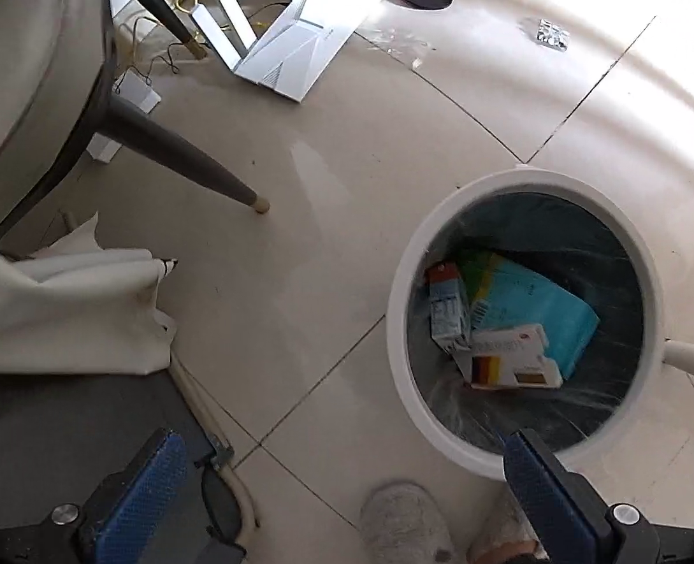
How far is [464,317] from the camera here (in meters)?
0.399

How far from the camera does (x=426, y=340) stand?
37.2 centimetres

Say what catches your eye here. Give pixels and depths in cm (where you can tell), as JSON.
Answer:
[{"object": "milk carton", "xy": [447, 311], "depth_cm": 39.2}, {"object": "teal packet", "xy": [538, 303], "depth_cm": 37.9}, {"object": "beige chair", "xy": [21, 51]}, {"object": "round white trash bin", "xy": [401, 345], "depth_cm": 27.8}, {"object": "white medicine box", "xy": [512, 359], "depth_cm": 38.8}]

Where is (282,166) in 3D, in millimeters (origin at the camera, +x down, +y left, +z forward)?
(-176, 96, 569)

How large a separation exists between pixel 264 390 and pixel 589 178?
0.607m

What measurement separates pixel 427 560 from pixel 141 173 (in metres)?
0.764

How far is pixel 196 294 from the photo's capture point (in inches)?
22.74

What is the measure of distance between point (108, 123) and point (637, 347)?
0.447 metres

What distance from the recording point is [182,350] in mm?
578

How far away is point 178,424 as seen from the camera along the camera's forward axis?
0.513 meters

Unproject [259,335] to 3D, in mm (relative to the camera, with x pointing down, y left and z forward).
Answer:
(78, 129, 565)

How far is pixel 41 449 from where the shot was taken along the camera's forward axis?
0.277 metres

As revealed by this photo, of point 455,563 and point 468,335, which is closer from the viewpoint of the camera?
point 468,335

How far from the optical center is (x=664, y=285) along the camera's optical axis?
19.62 inches

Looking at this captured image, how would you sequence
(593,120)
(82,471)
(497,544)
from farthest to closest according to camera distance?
(593,120), (497,544), (82,471)

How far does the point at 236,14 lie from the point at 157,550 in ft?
2.398

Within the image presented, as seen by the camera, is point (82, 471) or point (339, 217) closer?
point (82, 471)

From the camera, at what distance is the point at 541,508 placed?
0.250 feet
